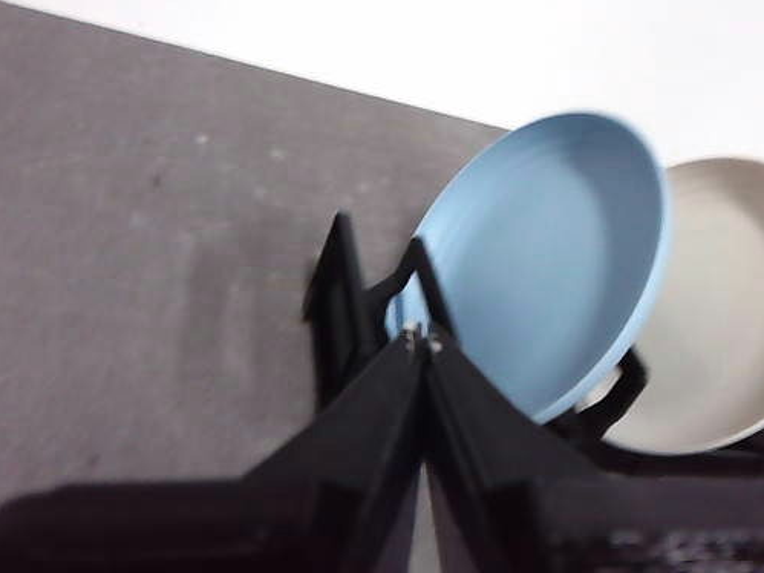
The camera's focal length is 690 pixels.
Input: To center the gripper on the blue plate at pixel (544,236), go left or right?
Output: Right
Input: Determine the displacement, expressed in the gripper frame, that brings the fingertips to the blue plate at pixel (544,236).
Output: 7.4cm to the right / 9.3cm down / 27.4cm forward
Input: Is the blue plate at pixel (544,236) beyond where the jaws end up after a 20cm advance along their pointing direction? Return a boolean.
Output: True
